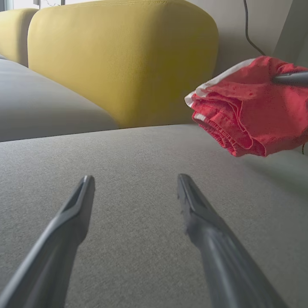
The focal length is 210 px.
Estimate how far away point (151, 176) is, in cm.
25.0
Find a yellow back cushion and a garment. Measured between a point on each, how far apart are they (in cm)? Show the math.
Yellow back cushion: pixel (121, 60), depth ~ 59.9 cm
Garment: pixel (262, 111), depth ~ 30.2 cm
Difference in the image plane ~ 29.6 cm
Depth difference = 59.9 - 30.2 = 29.7 cm
Distance = sqrt(difference in the image plane**2 + depth difference**2) = sqrt(29.6**2 + 29.7**2) = 41.9 cm
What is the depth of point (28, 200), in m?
0.183
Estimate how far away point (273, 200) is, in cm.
25.9
